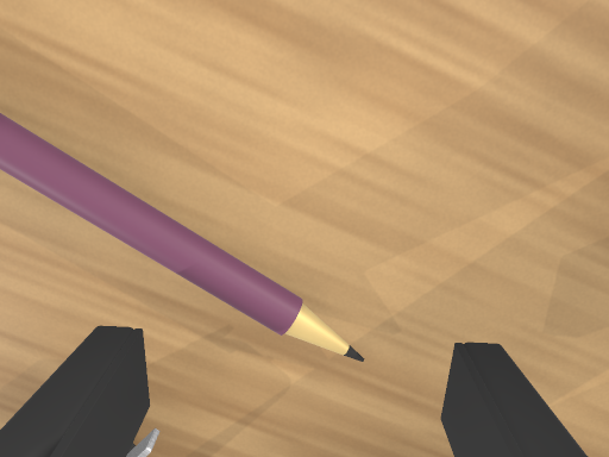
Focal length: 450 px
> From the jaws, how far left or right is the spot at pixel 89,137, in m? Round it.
0.04 m to the left
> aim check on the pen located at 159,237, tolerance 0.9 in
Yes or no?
No
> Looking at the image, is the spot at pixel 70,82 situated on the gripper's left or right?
Left
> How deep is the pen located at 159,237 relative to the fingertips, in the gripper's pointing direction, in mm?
6 mm
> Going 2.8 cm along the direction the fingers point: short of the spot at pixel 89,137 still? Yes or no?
No
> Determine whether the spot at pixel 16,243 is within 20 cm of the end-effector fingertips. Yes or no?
Yes
